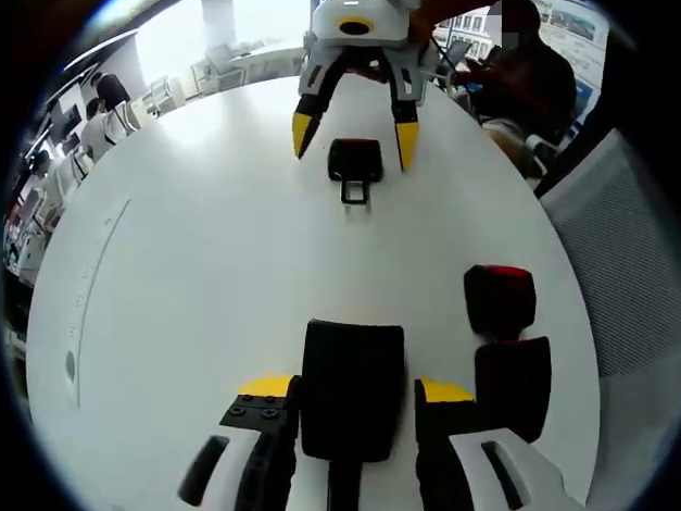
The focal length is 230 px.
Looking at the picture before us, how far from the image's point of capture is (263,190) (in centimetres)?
20.0

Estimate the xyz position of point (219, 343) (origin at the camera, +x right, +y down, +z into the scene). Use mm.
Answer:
(-79, 55, 127)

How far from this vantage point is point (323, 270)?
155mm

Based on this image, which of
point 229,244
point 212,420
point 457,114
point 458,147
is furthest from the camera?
point 457,114

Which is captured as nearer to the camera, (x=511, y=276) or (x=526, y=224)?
(x=511, y=276)

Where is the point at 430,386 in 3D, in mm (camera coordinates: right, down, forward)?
(40, 58, 85)

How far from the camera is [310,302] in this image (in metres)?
0.143

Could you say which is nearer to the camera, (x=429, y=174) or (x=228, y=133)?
(x=429, y=174)

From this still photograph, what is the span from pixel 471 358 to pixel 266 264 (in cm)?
15.4

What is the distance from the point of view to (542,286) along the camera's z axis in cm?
14.6

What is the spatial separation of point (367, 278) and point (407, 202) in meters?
0.083

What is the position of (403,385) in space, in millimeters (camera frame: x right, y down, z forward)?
(36, 75, 114)

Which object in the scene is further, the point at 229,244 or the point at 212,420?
the point at 229,244

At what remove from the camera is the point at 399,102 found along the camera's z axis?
0.569 ft

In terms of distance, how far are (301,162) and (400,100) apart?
0.381ft

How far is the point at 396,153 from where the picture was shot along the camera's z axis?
0.232 meters

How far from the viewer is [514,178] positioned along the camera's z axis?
22.6 centimetres

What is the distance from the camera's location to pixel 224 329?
13.2cm

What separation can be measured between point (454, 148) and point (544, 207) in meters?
0.148

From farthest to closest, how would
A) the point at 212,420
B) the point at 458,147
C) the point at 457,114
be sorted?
the point at 457,114
the point at 458,147
the point at 212,420

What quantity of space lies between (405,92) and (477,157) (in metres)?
0.142

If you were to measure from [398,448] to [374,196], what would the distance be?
18.9 centimetres

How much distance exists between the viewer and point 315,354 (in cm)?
9.5
